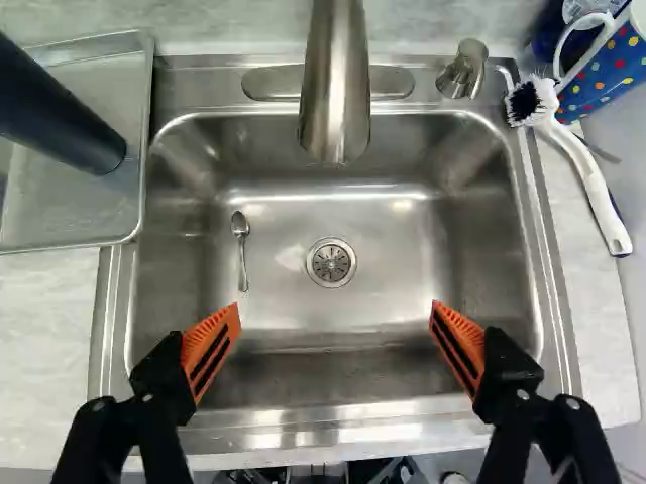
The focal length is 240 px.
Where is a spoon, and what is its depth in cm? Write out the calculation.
Pixel: (241, 249)
Opposite edges: (240, 211), (240, 291)
Size in the image = 291 - 211 = 80 px
Physical size ≈ 17.6 cm
Depth = focal length * physical size / size in the image = 240 * 17.6 / 80 = 52.8 cm
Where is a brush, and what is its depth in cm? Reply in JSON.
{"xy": [580, 166], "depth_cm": 34.9}
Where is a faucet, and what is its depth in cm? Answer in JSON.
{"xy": [336, 85], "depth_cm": 14.7}
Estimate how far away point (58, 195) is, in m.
0.326
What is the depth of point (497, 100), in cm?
37.8
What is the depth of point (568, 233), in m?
0.346
